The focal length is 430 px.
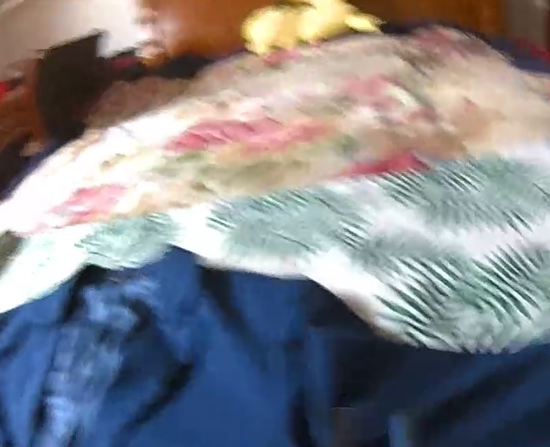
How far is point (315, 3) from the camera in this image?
1.43m

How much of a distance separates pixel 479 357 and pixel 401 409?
66mm

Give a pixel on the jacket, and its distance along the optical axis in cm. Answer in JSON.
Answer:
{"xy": [119, 407], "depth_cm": 27.5}

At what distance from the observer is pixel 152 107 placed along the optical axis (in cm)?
135.1

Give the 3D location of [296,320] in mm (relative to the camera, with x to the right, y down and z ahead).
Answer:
(14, 64, 282)

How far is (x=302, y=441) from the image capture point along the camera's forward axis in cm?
20.1

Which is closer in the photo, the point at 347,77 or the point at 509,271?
the point at 509,271

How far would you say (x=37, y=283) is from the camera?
50.2 centimetres

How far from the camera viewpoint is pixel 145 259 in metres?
0.47

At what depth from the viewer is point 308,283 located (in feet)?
1.05

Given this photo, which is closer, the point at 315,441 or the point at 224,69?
the point at 315,441

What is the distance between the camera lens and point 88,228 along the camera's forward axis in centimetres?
59.9

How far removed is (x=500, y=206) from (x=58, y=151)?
1.21 m

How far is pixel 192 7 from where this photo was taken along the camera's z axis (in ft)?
5.34

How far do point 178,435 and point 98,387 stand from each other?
0.319ft

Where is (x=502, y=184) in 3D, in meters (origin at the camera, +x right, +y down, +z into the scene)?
(0.234, -0.049, 0.406)

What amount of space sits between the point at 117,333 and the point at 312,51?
120.7cm
